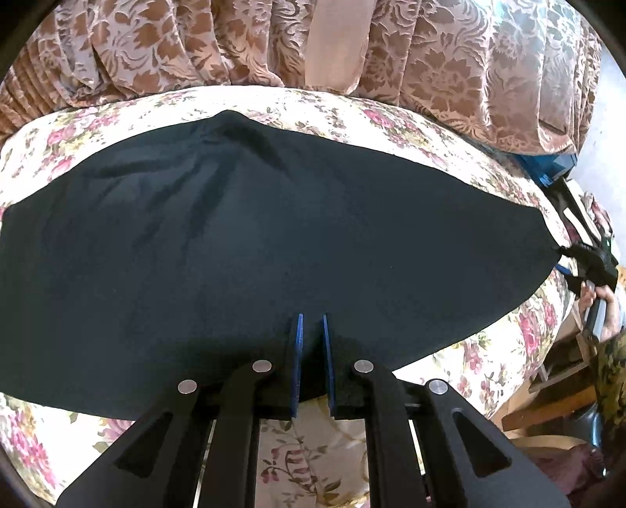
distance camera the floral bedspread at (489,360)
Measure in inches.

6 inches.

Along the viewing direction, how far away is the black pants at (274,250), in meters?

0.15 meters.

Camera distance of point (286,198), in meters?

0.17 meters.

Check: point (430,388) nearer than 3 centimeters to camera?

No.

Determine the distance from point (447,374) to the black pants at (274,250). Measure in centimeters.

14 centimeters.

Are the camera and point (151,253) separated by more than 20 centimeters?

No.

